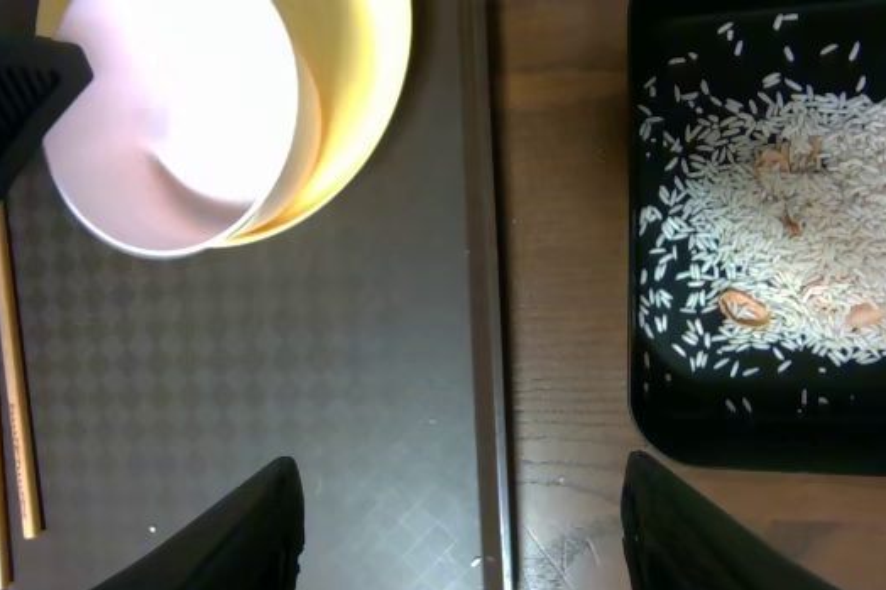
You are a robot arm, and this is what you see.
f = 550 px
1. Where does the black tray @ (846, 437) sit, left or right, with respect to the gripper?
My answer: right.
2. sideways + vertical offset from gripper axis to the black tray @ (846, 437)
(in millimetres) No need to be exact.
The alignment correction needed for the black tray @ (846, 437) in the end effector's frame is 158 mm right and 69 mm down.
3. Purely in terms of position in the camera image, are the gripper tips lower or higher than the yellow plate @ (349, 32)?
In the camera image, the gripper tips appear lower than the yellow plate @ (349, 32).
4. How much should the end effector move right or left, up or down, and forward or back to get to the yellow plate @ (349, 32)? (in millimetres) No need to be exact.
47 mm left, 79 mm up and 198 mm forward in the gripper frame.
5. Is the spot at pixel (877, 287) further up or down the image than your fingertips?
In the image, the spot at pixel (877, 287) appears further up.
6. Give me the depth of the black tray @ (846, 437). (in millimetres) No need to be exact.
About 218 mm.
